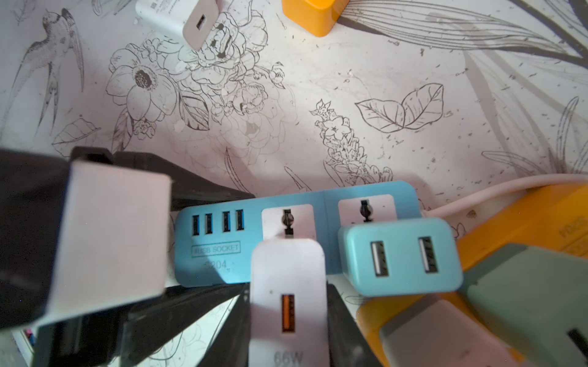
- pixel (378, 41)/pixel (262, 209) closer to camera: Pixel (262, 209).
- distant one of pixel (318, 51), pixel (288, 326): Pixel (318, 51).
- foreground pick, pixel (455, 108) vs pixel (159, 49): Pixel (455, 108).
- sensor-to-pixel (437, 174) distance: 6.0 inches.
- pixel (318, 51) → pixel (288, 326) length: 7.5 inches.
